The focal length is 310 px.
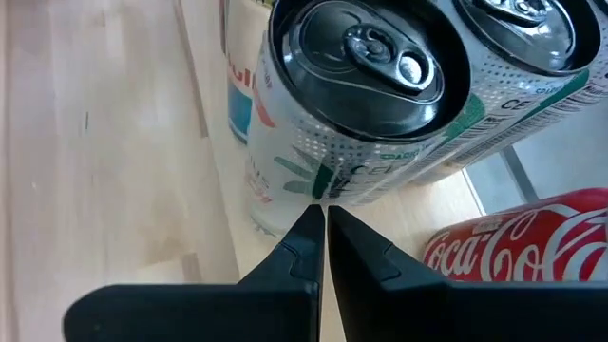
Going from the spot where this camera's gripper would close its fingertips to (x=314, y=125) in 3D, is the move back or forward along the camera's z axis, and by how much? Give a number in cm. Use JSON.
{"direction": "back", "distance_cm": 3.0}

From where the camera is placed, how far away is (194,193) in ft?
0.831

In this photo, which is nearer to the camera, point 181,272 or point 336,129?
point 336,129

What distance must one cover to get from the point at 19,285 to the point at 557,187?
71.68 inches

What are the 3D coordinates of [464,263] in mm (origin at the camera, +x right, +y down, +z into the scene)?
(93, 55, 176)

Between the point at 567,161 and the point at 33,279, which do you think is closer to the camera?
the point at 33,279

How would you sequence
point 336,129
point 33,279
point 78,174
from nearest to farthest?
point 336,129
point 33,279
point 78,174

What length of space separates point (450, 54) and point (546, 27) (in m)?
0.042

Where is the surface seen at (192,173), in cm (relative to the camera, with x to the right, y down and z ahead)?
(-9.2, 0.5, 25.9)

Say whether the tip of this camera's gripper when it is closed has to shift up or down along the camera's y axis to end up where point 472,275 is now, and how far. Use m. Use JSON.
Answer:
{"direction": "down", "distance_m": 0.041}

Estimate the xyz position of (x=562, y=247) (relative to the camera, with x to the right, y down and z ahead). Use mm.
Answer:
(106, 33, 124)

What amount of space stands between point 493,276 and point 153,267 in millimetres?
221

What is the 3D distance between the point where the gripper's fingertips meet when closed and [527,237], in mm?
99

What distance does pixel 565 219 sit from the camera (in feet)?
0.420

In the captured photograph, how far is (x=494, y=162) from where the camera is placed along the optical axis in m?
1.385

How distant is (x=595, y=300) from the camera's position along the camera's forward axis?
0.113 feet

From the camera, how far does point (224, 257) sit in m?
0.241

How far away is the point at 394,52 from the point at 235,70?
3.79 inches

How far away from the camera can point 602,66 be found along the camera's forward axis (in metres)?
0.115

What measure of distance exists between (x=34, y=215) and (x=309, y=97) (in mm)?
253

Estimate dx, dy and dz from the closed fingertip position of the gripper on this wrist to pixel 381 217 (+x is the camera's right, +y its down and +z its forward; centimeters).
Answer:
(4.9, 1.8, 12.2)

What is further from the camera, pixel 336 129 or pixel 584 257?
pixel 584 257

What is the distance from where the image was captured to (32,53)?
26.7cm

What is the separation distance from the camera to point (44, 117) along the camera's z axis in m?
0.250

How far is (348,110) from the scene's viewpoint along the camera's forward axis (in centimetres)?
7.6

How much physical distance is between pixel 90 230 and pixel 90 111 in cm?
10.2

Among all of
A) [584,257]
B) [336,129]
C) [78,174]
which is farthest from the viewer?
[78,174]
